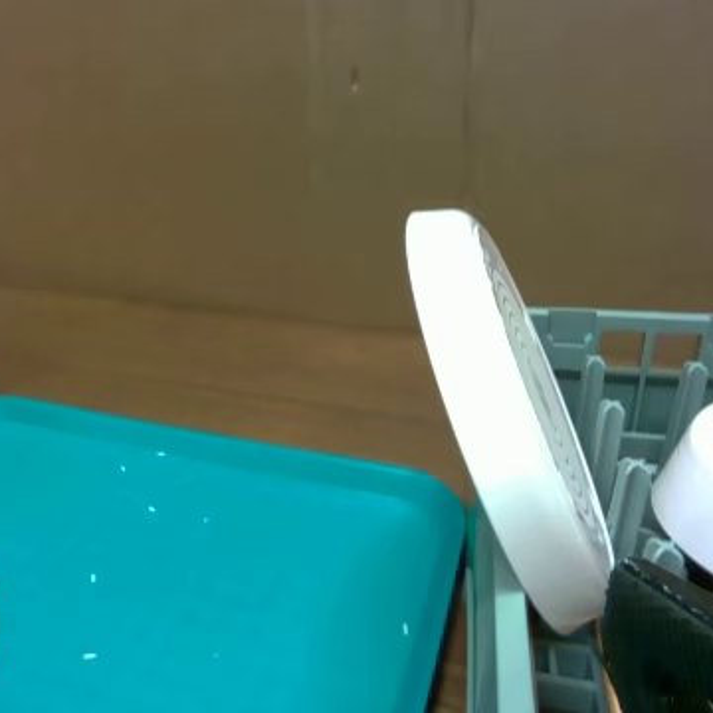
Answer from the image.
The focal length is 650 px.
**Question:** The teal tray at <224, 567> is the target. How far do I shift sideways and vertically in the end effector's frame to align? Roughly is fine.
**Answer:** Left 4cm and down 19cm

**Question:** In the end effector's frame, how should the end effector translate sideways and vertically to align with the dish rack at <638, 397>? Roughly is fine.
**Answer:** Right 22cm and down 13cm

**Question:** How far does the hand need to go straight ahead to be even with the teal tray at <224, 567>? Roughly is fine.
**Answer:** 21cm

